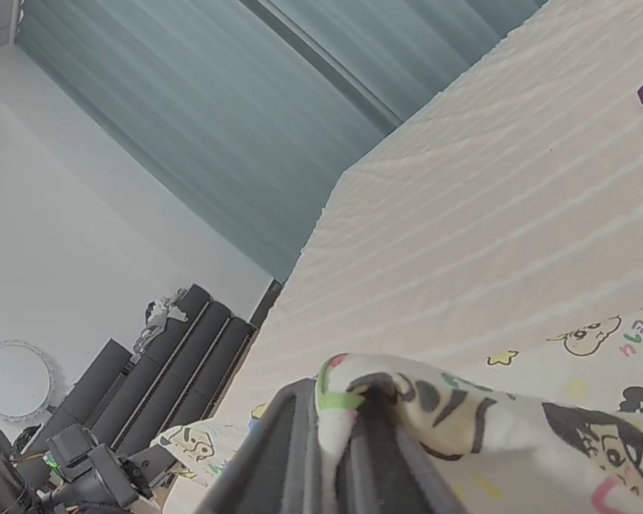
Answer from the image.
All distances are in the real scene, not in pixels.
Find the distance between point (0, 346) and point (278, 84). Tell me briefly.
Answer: About 2.32 m.
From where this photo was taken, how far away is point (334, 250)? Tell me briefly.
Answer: Estimated at 1.10 m.
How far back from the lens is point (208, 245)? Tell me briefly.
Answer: It's about 2.71 m away.
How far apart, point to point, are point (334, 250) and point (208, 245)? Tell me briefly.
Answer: Approximately 1.83 m.
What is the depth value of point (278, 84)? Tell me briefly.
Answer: Looks like 1.77 m.
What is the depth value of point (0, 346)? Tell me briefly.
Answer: Approximately 1.95 m.
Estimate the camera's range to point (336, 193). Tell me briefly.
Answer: Approximately 1.55 m.
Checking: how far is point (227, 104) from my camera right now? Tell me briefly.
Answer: It's 1.95 m away.
